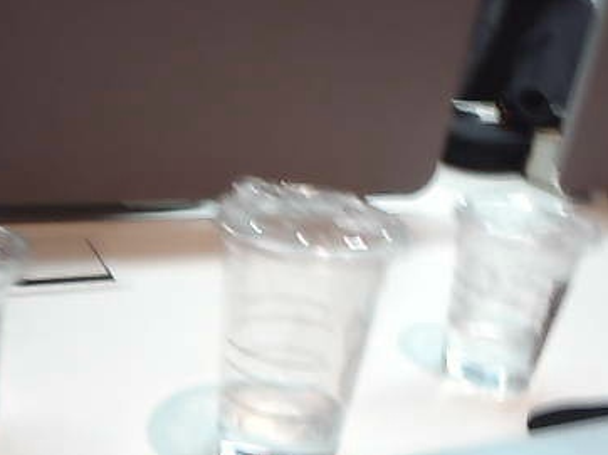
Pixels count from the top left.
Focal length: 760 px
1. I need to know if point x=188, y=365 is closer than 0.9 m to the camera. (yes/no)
yes
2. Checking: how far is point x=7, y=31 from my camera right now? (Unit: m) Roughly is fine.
Point x=7, y=31 sits about 0.61 m away.
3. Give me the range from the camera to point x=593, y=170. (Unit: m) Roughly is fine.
That's 1.03 m.
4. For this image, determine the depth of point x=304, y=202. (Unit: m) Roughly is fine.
The depth is 0.37 m.
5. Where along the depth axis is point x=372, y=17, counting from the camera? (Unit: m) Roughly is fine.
0.76 m, roughly.
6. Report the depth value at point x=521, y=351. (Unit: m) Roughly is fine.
About 0.51 m from the camera.
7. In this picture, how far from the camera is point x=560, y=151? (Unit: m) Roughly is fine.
Maybe 1.02 m.
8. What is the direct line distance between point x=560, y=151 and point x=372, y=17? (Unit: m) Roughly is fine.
Around 0.39 m, point to point.
